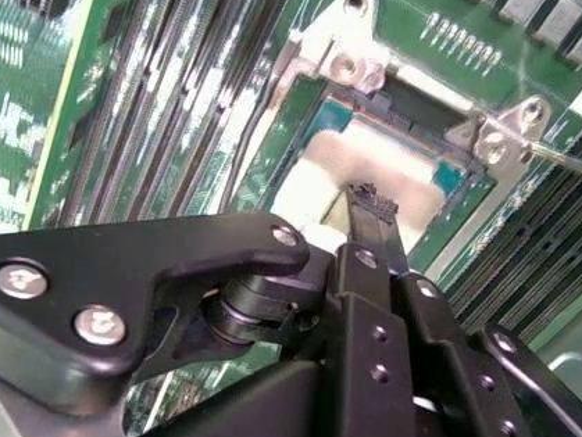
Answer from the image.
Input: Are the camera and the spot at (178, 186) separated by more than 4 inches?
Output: Yes.
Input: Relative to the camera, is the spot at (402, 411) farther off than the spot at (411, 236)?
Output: No.
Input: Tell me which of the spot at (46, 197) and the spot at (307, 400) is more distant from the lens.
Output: spot at (46, 197)
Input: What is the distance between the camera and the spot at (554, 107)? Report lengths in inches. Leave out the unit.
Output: 5.8
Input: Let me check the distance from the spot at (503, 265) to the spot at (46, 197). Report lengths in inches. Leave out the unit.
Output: 5.3
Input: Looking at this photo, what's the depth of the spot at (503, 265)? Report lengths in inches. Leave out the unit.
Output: 6.8
